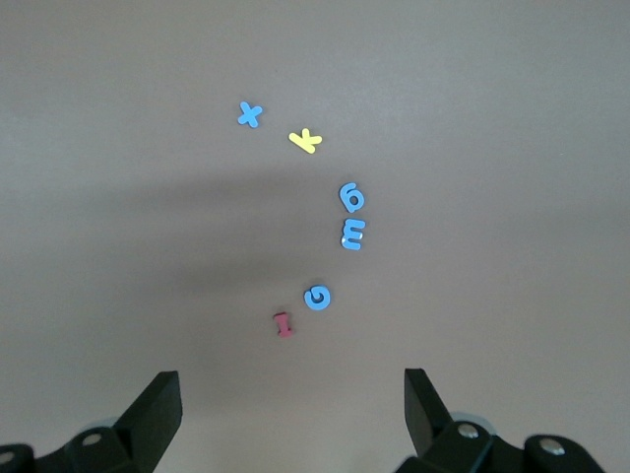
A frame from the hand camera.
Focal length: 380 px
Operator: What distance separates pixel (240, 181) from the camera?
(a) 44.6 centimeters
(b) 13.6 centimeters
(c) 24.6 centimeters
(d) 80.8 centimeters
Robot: (a)
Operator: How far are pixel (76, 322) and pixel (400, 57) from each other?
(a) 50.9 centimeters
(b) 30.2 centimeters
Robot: (a)
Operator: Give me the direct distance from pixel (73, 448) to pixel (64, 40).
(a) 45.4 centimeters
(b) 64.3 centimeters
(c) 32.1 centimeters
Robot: (a)
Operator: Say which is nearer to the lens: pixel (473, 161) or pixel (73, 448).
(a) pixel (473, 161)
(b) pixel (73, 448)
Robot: (b)
